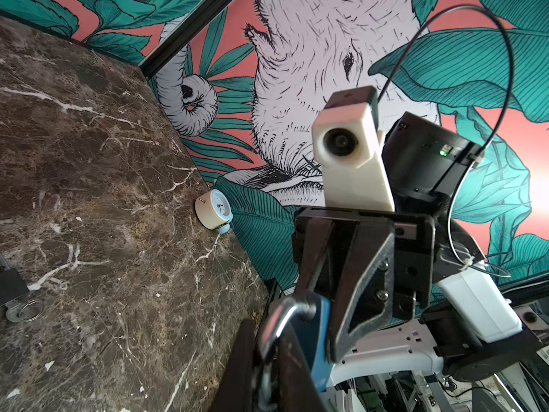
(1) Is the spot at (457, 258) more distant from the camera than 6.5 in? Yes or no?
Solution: Yes.
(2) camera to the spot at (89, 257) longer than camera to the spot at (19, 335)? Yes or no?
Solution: Yes.
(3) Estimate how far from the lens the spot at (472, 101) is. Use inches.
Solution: 21.8 in.
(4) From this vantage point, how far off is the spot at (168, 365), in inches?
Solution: 13.4 in.
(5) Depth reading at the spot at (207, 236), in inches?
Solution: 21.8 in.
